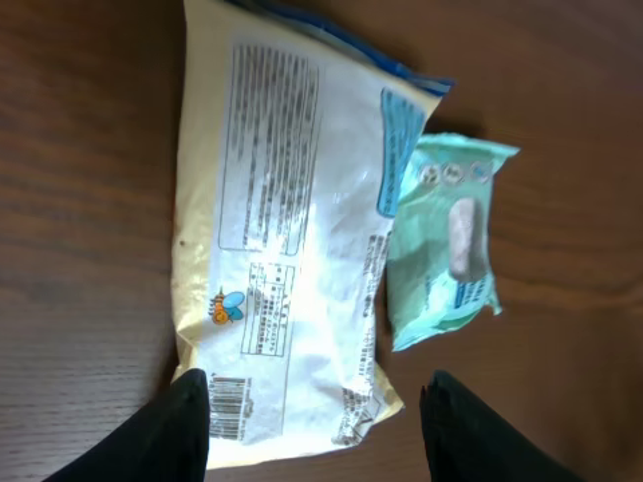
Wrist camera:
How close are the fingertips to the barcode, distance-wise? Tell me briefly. From the end effector fingertips to the barcode it is 9.7cm.
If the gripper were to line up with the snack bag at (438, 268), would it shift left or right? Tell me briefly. To line up with the snack bag at (438, 268), the gripper must shift right.
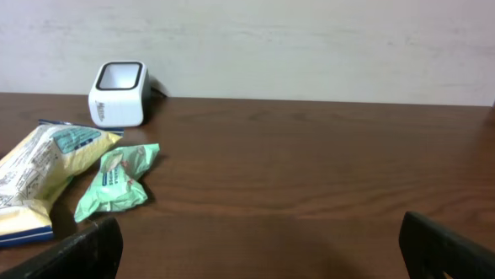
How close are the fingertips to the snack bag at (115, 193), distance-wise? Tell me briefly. From the end effector fingertips to the snack bag at (115, 193) it is 26.0cm.
